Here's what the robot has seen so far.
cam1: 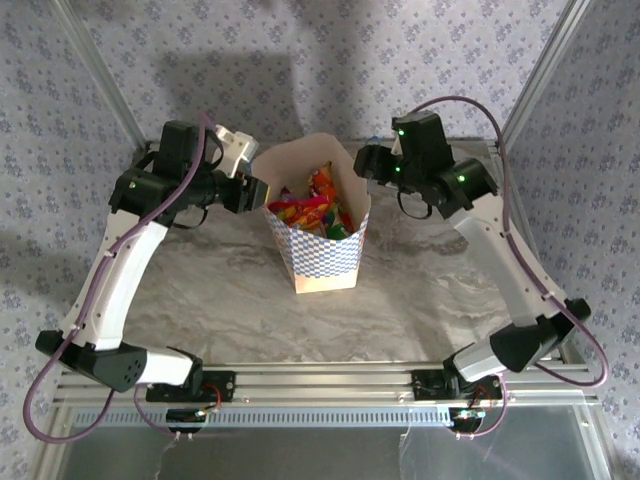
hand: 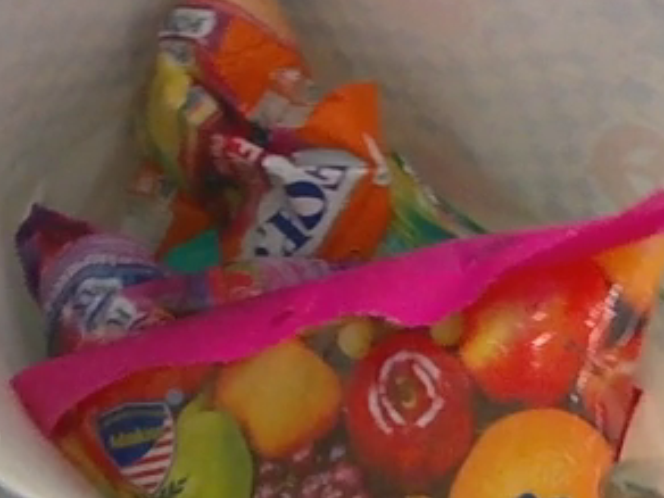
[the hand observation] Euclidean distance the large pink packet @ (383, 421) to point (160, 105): 16.5 cm
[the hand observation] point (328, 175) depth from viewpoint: 32.6 cm
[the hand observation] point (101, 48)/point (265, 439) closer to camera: Point (265, 439)
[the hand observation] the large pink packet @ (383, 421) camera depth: 24.2 cm
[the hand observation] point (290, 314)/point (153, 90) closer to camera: Point (290, 314)
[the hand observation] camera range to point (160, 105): 34.5 cm
